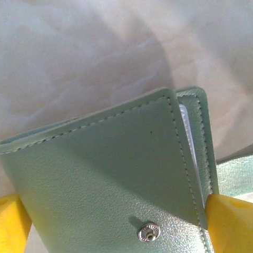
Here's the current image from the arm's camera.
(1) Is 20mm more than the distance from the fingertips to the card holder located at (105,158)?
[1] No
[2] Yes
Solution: 1
